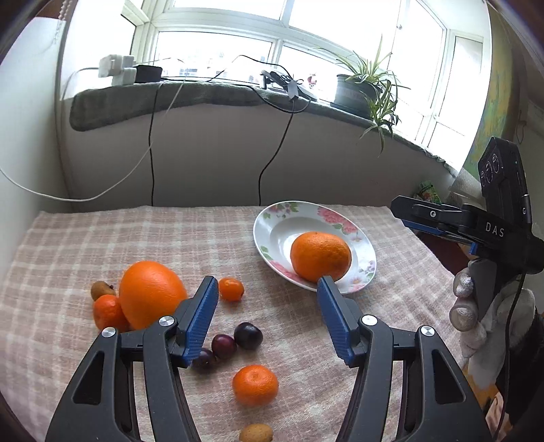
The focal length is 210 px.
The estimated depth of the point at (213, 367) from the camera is 151 millimeters.
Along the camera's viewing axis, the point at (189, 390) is 127 millimeters out.
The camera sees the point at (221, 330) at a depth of 184 millimeters.
